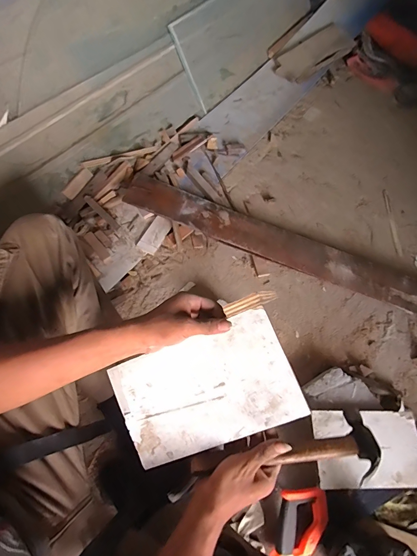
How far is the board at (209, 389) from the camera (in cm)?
43.4
